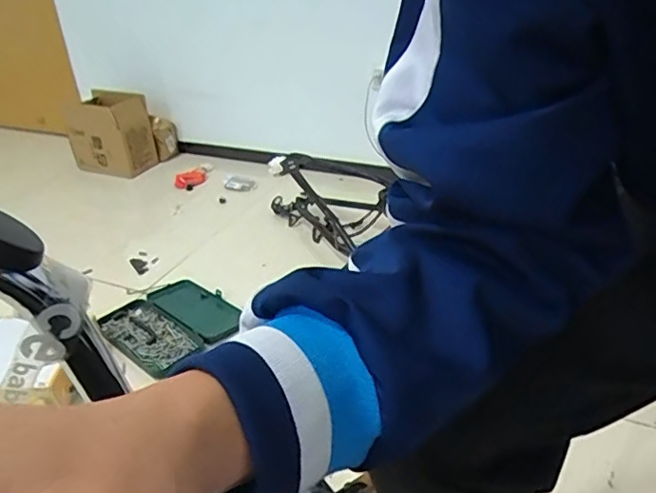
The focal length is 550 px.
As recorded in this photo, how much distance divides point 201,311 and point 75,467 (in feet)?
3.699

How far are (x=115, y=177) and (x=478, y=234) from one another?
1.832m

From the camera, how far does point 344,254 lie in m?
1.362

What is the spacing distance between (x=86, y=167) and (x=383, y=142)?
187.3 cm

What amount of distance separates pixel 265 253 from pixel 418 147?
1201 millimetres

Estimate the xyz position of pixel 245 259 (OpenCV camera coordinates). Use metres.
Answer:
(-0.214, 0.033, 1.436)

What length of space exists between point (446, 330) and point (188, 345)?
3.183 ft

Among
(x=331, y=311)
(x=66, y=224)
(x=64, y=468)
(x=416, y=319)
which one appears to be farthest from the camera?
(x=66, y=224)

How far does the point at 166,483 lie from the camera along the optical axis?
0.136 metres

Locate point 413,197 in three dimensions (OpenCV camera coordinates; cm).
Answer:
(4.8, -2.7, 30.8)

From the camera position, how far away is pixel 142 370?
107.2 centimetres

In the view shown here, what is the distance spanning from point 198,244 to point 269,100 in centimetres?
82.3

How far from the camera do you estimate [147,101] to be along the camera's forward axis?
6.337ft

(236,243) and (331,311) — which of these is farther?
(236,243)

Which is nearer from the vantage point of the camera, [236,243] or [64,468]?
[64,468]

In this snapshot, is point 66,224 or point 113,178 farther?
point 113,178

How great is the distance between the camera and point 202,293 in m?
1.291

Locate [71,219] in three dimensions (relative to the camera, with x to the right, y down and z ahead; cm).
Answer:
(-75.1, -7.9, 161.6)

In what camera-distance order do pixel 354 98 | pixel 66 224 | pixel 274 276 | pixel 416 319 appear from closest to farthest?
1. pixel 416 319
2. pixel 274 276
3. pixel 66 224
4. pixel 354 98

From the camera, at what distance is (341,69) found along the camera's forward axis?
212.0 centimetres

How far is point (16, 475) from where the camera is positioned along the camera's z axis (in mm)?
118

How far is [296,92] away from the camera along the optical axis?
2.179 metres

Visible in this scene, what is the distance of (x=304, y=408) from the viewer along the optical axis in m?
0.190
